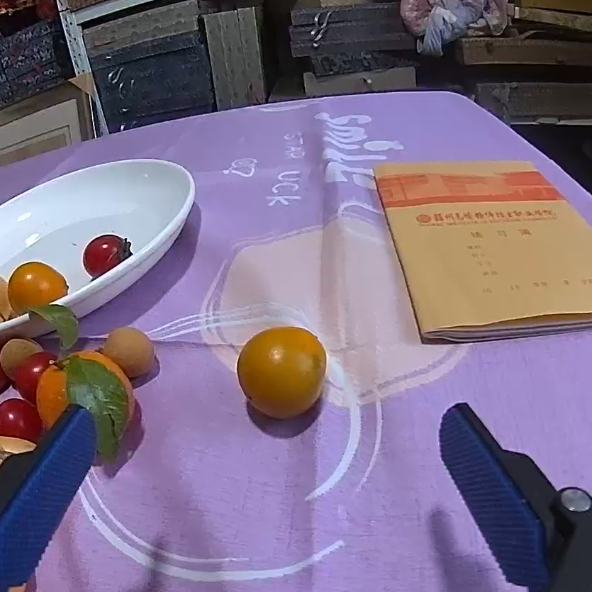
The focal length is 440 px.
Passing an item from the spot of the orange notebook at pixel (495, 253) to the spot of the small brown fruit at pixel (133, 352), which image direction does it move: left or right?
Left
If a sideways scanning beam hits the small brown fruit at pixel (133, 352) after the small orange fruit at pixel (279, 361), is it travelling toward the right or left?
Left
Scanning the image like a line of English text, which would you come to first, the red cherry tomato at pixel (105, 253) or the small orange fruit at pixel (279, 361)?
The red cherry tomato
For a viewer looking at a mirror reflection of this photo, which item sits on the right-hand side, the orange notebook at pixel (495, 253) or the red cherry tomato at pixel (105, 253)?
The red cherry tomato
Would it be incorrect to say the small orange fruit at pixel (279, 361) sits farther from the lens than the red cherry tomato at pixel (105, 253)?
Yes
